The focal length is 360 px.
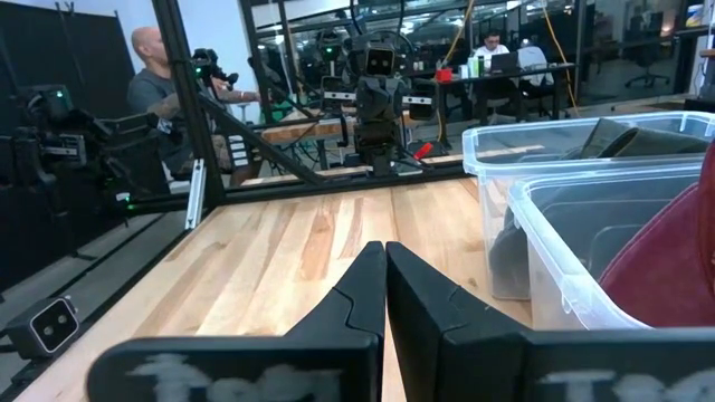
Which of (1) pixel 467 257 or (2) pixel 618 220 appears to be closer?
(2) pixel 618 220

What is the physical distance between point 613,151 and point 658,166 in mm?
45

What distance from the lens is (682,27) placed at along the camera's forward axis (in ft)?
13.218

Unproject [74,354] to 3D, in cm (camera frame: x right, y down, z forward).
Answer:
(-29.6, 16.2, 37.7)

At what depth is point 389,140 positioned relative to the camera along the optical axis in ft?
2.415

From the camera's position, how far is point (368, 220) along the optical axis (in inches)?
24.18

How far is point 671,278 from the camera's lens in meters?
0.230

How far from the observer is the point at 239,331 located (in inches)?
15.06

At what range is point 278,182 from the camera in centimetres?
82.4

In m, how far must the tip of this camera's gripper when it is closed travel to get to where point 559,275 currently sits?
0.095

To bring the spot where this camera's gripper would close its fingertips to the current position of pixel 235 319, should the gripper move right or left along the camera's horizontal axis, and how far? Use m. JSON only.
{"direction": "left", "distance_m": 0.145}

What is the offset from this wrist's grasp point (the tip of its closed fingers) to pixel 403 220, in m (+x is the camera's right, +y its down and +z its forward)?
(0.067, 0.015, 0.486)

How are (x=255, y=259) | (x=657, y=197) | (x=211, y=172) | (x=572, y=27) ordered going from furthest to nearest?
(x=572, y=27) > (x=211, y=172) > (x=255, y=259) > (x=657, y=197)

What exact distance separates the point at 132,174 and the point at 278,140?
0.978m

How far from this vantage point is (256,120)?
203.2 cm

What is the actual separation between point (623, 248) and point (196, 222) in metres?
0.664

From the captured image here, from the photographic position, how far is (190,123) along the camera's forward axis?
2.356 ft

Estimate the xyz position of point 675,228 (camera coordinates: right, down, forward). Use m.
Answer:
(0.208, 0.019, 0.234)

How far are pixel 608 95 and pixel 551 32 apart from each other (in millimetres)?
1075

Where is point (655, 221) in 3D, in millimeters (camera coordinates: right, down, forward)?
(202, 15, 243)

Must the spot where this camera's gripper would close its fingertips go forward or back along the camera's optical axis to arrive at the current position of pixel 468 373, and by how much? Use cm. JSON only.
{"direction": "back", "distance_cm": 5.9}

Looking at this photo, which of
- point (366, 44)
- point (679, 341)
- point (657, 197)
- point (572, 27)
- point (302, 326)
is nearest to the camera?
point (679, 341)

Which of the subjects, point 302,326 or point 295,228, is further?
point 295,228

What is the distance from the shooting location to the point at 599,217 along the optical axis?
26.4 cm

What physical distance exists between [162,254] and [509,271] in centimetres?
52.5

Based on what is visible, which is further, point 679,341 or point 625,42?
point 625,42

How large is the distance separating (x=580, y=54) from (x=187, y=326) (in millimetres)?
5076
